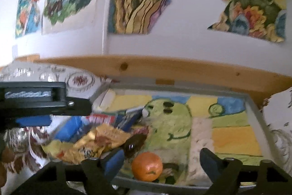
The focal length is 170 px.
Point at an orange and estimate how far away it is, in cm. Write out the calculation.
Pixel: (147, 166)
Edge pixels: (131, 166), (163, 166)
Apparent span = 163 - 131 = 32 px
Actual span ≈ 3.8 cm
Distance = focal length · actual span / apparent span = 170 · 3.8 / 32 = 20.2 cm
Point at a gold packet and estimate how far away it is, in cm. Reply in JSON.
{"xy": [96, 142], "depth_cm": 24.3}
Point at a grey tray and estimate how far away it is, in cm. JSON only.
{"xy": [258, 117], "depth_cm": 30.0}
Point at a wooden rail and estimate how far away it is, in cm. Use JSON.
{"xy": [160, 70], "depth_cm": 40.6}
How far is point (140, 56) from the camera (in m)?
0.408
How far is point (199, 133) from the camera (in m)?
0.263
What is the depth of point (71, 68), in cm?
37.0
